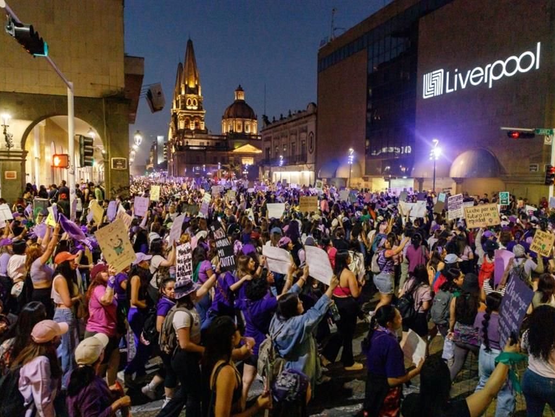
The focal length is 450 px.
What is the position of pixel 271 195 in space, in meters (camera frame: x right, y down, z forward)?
(-0.30, -0.65, 23.21)

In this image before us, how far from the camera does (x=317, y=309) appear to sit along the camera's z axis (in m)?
4.55

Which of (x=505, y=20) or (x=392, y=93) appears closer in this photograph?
(x=505, y=20)

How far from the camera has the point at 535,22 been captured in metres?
28.3

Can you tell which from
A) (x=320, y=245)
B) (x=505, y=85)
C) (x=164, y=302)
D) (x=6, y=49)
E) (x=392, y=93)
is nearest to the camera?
(x=164, y=302)

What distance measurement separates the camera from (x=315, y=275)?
6.00 meters

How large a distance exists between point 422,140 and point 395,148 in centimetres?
539

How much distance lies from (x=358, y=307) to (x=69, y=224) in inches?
184

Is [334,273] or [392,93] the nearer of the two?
[334,273]

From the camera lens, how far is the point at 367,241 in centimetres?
1212

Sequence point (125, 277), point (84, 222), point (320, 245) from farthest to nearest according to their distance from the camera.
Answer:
point (84, 222) → point (320, 245) → point (125, 277)

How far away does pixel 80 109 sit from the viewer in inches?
826

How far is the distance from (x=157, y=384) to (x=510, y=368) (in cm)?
415

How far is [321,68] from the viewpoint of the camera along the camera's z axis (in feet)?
202

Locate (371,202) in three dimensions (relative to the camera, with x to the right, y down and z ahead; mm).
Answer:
(4332, -282, 20572)

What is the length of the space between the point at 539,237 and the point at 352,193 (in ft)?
40.8

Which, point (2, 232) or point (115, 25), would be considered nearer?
point (2, 232)

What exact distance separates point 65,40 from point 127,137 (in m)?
5.16

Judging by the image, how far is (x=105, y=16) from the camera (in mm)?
21168

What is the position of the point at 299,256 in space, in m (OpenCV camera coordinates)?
(0.43, 0.94, 8.79)

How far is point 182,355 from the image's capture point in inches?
174

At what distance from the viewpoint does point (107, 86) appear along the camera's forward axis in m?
21.2

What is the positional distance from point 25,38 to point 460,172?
31.3 meters
